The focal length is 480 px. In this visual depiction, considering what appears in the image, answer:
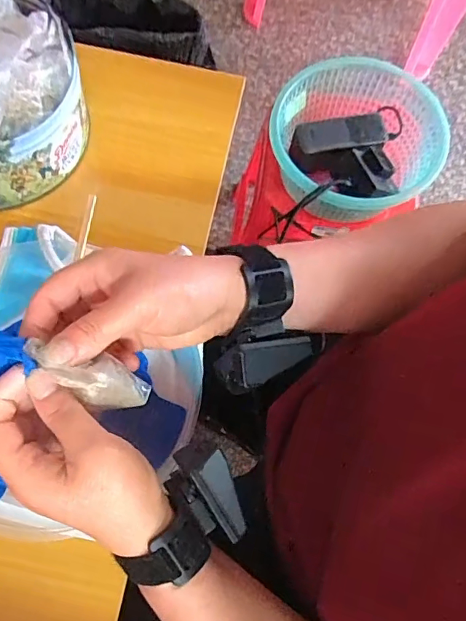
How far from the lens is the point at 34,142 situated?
0.416 metres

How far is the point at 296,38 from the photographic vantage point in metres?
1.238

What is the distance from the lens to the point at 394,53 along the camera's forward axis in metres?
1.285

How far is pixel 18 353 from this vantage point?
0.263m

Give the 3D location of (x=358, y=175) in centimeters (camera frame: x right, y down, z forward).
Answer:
(15.8, -16.3, 71.1)

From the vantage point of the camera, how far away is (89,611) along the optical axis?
12.62 inches

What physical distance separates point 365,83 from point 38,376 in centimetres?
68.3

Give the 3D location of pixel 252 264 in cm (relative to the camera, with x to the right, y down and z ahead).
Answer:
(0.9, -2.3, 32.4)

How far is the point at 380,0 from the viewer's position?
1.292 m

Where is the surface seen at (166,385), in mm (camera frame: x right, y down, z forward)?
(-60, 69, 393)

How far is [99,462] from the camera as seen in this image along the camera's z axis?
0.802 feet

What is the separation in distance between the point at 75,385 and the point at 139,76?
38.2 cm

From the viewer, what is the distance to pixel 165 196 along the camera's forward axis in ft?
1.591

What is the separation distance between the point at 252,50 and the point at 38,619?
1.216m

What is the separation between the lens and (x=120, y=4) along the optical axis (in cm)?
82.2

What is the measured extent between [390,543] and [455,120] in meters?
1.165
